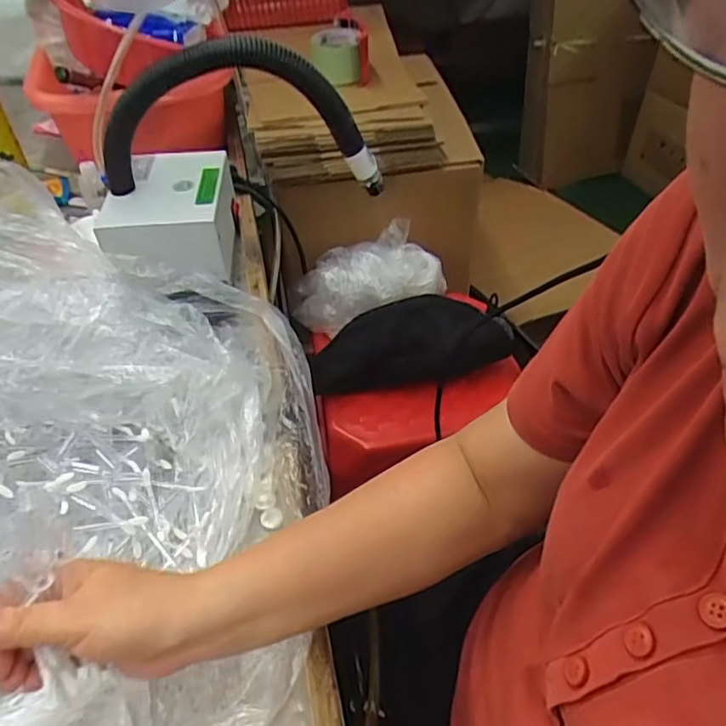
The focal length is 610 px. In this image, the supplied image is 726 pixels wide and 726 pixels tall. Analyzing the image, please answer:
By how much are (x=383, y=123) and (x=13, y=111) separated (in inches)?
26.93

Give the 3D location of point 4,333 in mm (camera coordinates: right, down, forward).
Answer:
(-306, -25, 522)

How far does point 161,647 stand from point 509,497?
0.224 metres

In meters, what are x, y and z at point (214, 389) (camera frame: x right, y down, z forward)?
(-0.126, 0.023, 0.521)

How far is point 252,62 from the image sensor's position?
0.588 meters

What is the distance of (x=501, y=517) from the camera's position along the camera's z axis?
411 mm

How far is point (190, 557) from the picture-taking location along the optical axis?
484 mm

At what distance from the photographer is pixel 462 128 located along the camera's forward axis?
2.924ft

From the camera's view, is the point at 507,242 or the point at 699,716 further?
the point at 507,242

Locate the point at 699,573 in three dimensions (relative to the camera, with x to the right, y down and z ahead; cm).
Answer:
(13.2, 8.3, 24.1)

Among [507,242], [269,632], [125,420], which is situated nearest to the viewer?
[269,632]

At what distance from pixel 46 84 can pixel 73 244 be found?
1.208 ft

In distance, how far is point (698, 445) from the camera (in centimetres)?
24.2

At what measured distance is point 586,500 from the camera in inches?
11.25

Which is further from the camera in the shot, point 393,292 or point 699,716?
point 393,292

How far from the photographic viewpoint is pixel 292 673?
0.413 metres

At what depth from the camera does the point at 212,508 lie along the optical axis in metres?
0.502

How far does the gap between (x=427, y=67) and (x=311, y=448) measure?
0.895 metres

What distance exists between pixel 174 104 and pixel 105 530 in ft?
1.844

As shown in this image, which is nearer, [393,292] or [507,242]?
[393,292]

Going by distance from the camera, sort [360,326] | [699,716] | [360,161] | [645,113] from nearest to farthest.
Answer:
[699,716] → [360,161] → [360,326] → [645,113]

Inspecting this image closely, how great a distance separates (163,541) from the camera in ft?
1.581

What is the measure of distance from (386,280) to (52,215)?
0.439m
